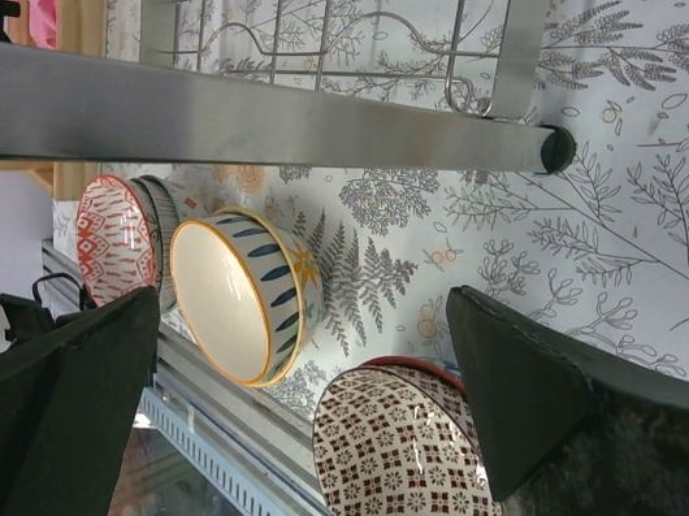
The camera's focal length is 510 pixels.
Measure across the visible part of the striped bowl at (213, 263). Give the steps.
Real size ≈ 10.6 cm
Edges: (212, 216), (266, 380)
Apparent size = √((266 − 212)² + (380 − 216)²) = 173 px
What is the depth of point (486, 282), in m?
0.270
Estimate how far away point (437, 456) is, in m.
0.275
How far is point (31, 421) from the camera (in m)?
0.077
